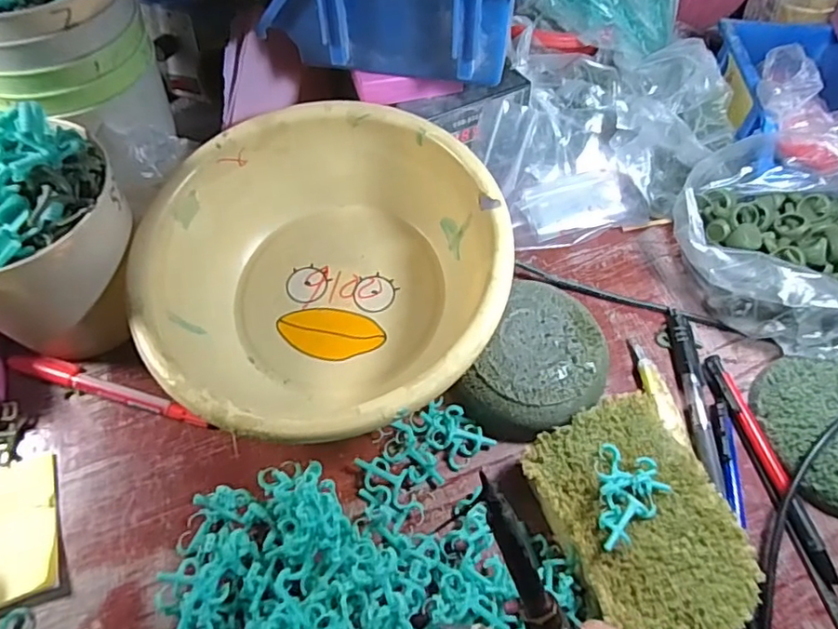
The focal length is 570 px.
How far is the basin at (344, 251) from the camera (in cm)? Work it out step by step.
Edges: (127, 266), (514, 266)
Actual size across the view: about 25.4 cm
Apparent size = 514 - 127 = 387 px
Depth = focal length * actual size / apparent size = 570 * 25.4 / 387 = 37.4 cm
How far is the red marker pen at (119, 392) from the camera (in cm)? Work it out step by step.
Edges: (7, 361), (206, 421)
Actual size across the view: about 13.4 cm
Apparent size = sqrt((206 - 7)^2 + (421 - 361)^2) = 208 px
Depth = focal length * actual size / apparent size = 570 * 13.4 / 208 = 36.7 cm
